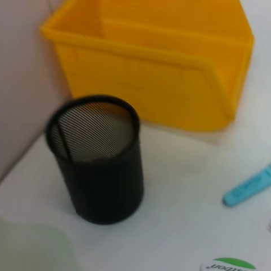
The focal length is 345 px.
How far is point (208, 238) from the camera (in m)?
0.34
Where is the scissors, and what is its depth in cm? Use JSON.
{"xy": [268, 177], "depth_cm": 37.6}
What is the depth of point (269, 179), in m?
0.38
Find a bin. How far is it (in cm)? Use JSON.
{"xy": [155, 61], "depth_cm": 35.8}
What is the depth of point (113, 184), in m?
0.31
